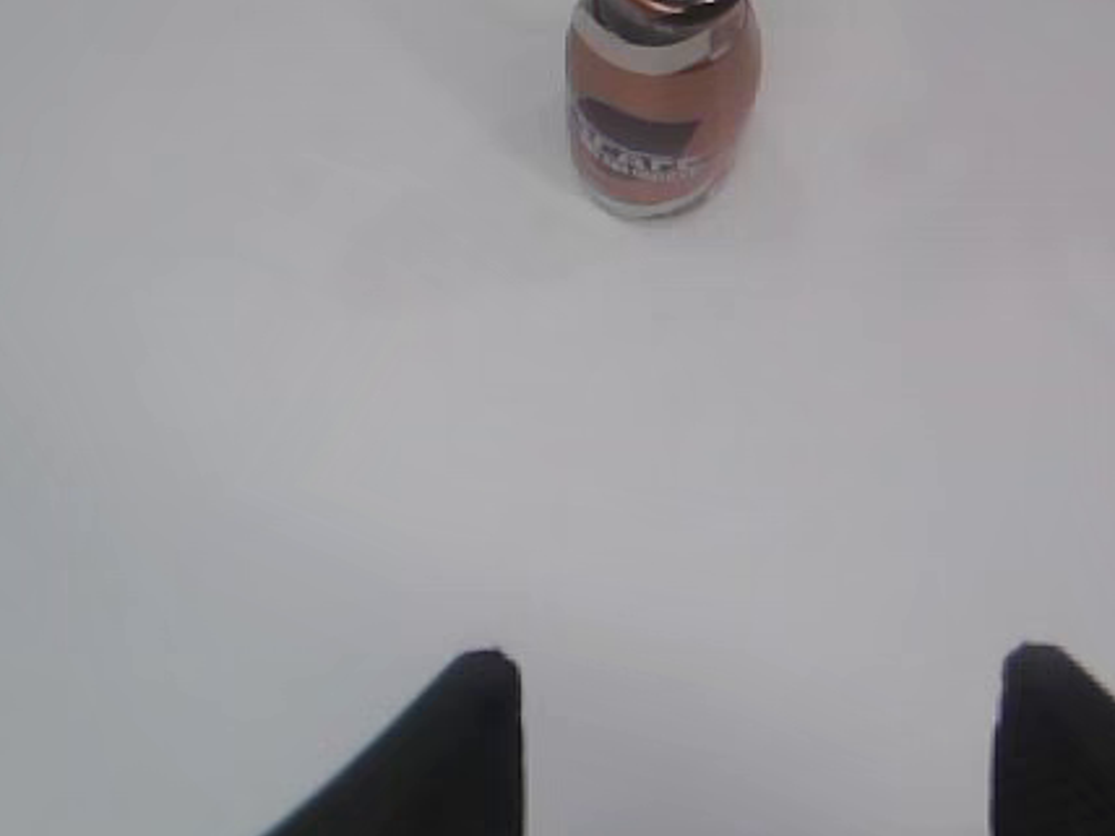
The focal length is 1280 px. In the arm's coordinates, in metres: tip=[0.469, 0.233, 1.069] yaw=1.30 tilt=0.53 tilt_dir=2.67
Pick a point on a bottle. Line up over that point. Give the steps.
Bottle: pixel (663, 40)
Spot straight below the gripper: (635, 641)
Gap right in the picture ≈ -0.001 m
Gap up in the picture ≈ 0.153 m
Picture right, in the arm's axes = (cos(yaw), sin(yaw)) = (cos(1.30), sin(1.30)) = (0.267, 0.964)
Picture up, in the arm's axes = (-sin(yaw), cos(yaw)) = (-0.964, 0.267)
Move = gap right × picture right + gap up × picture up = -0.001 × (0.267, 0.964) + 0.153 × (-0.964, 0.267) = (-0.148, 0.040) m
Target = tip + move = (0.469, 0.233) + (-0.148, 0.040) = (0.321, 0.273) m
Length of the move = √((-0.148)² + 0.040²) = 0.153 m
Already lined up (within 0.02 m)? 0.153 ≥ 0.02, so no
